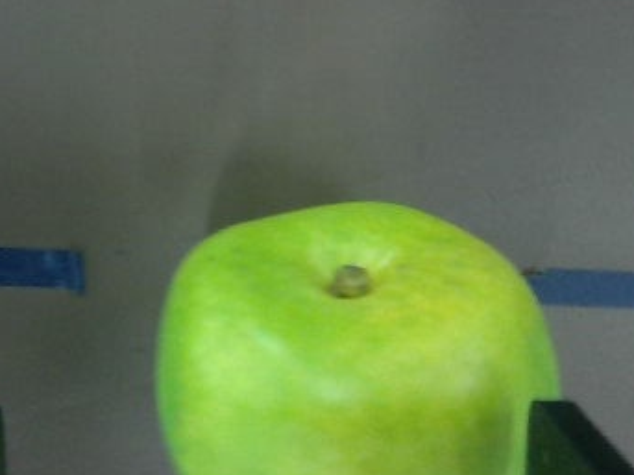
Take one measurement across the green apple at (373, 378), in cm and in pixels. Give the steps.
Actual size ≈ 7.6 cm
Edges: (158, 378), (557, 378)
Size in pixels = 557 − 158 = 399 px
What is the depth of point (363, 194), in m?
0.214
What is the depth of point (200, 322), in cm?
16.1
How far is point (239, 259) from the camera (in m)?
0.166
